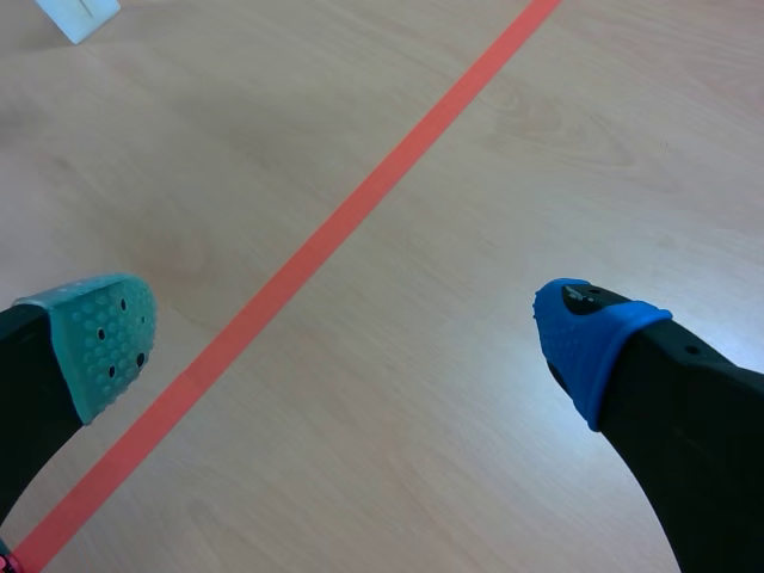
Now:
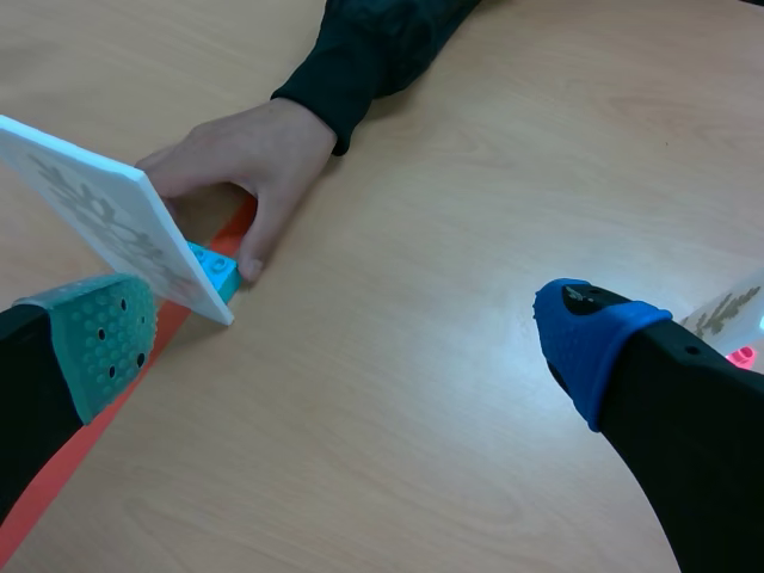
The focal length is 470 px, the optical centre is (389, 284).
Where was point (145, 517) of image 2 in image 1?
[206, 523]
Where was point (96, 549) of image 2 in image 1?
[154, 545]
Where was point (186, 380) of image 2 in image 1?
[268, 381]
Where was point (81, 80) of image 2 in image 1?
[209, 44]
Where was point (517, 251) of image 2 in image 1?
[668, 295]
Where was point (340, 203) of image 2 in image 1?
[460, 208]
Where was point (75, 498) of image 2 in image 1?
[143, 485]
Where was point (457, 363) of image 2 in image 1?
[575, 422]
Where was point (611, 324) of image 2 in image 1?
on the gripper
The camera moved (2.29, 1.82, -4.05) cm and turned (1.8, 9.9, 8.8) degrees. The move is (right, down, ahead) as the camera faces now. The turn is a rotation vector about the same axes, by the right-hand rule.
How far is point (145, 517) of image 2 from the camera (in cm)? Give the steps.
Same point in image 1: (206, 523)
Lens distortion: small
With the camera's turn undone = (206, 523) rotated by (-1.8, -9.9, -8.8) degrees = (146, 597)
Shift in y = 597 - 517 = 80 px
Pixels from centre = 597 - 284 = 313 px
Depth = (focal length × move down - pixels from centre × move ahead) / shift = (470 × 1.82 - 313 × (-4.05)) / 80 = (855.4 - (-1267.65)) / 80 = 2123.05 / 80 = 26.5 cm
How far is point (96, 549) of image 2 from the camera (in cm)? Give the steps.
Same point in image 1: (154, 545)
Lens distortion: small
With the camera's turn undone = (154, 545) rotated by (-1.8, -9.9, -8.8) degrees = (88, 637)
Shift in y = 637 - 549 = 88 px
Pixels from centre = 637 - 284 = 353 px
Depth = (focal length × move down - pixels from centre × move ahead) / shift = (470 × 1.82 - 353 × (-4.05)) / 88 = (855.4 - (-1429.65)) / 88 = 2285.05 / 88 = 26.0 cm
